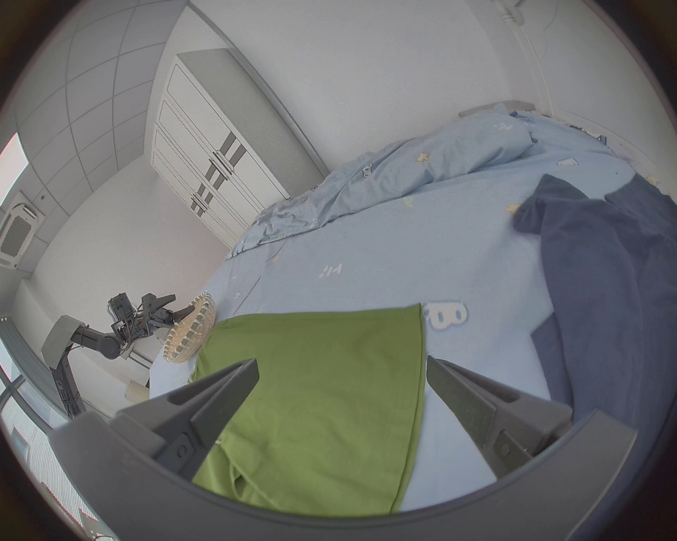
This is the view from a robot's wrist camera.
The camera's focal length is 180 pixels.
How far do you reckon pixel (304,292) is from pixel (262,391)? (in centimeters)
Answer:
19.5cm
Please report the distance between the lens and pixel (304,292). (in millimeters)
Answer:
362mm
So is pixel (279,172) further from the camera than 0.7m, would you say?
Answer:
Yes
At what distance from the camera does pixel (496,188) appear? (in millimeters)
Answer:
244mm
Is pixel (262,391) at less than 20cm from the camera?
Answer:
No
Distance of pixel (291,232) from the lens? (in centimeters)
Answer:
66.1cm
